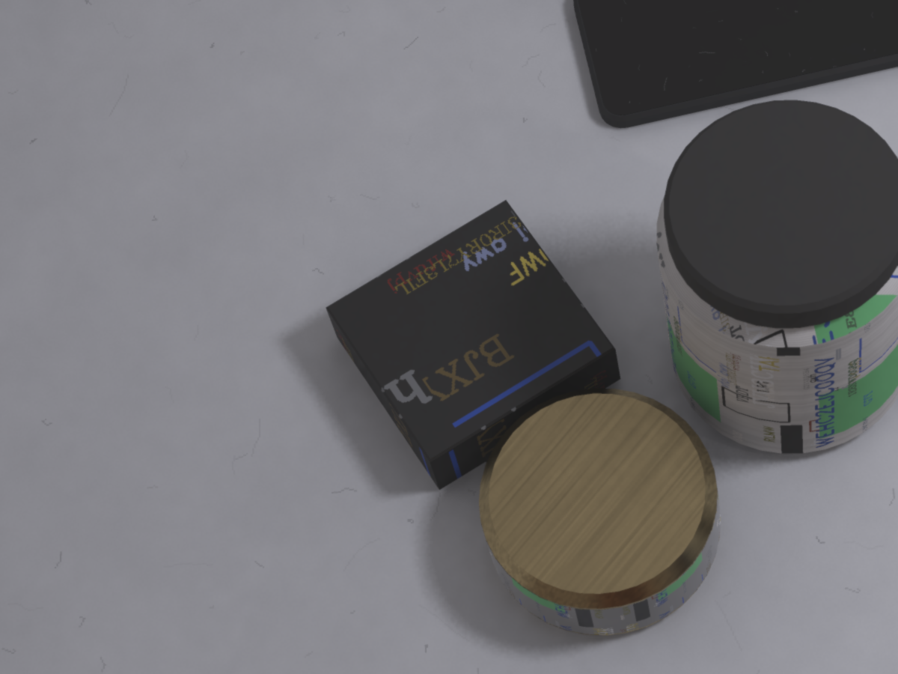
Of the two, point (296,228) and the jar at (783,275), the farther is point (296,228).
Along the camera's viewing axis, the box at (471,340) is 965 mm out.
Going straight from point (896,146) to the box at (471,340) covers 186 mm.
The can at (600,511) sits 919 mm from the camera.
The Euclidean distance from the jar at (783,275) to point (164,583) measures 265 mm.
In camera coordinates, point (164,583) has a depth of 967 mm.
